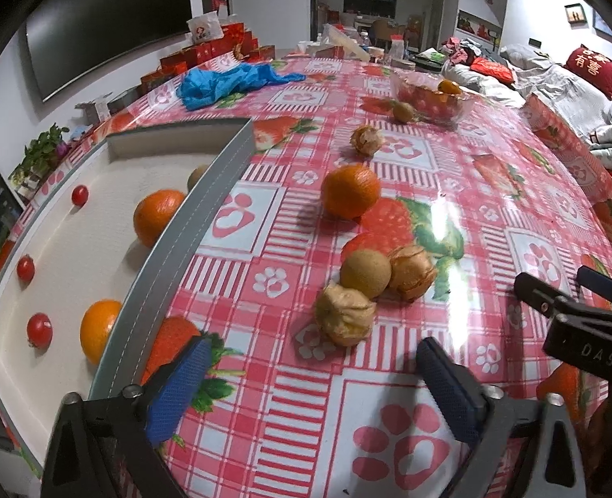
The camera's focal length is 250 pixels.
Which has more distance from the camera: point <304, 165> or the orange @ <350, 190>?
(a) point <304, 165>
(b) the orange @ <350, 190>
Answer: a
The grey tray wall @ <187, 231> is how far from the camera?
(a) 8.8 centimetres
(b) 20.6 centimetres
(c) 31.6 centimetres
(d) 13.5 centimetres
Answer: d
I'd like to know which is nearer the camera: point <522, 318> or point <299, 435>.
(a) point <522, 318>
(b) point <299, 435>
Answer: b
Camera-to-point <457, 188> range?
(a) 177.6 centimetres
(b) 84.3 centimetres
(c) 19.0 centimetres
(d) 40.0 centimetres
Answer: c
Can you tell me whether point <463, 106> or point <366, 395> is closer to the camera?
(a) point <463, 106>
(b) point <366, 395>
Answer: b
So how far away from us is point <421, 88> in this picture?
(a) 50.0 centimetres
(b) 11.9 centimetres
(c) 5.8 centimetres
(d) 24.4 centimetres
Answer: d
